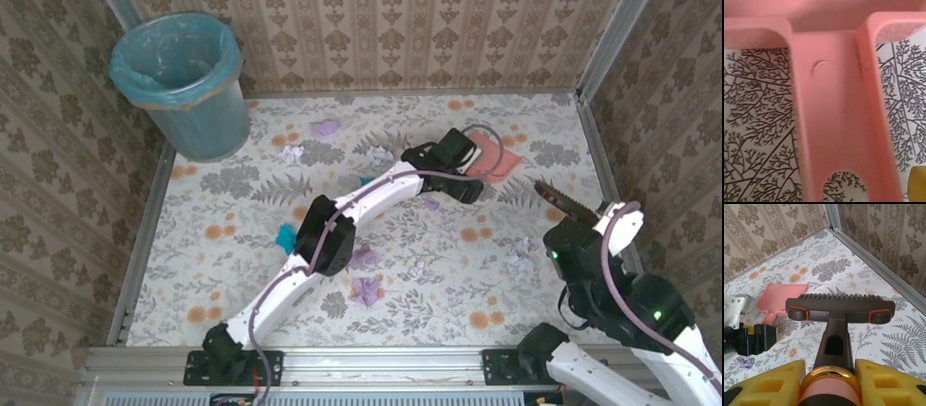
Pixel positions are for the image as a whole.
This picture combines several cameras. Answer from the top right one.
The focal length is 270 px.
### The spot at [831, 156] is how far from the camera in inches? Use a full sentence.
The spot at [831, 156] appears at a camera distance of 3.2 in.

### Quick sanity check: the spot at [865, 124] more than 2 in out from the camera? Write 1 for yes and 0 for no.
1

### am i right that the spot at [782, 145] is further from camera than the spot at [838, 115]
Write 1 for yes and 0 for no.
1

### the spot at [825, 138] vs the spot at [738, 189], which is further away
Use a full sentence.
Between the spot at [825, 138] and the spot at [738, 189], the more distant from the lens is the spot at [738, 189].

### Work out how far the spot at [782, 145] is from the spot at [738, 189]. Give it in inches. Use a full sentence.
Between the spot at [782, 145] and the spot at [738, 189], the distance is 0.9 in.

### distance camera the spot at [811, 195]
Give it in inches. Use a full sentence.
Seen from the camera, the spot at [811, 195] lies at a depth of 2.9 in.

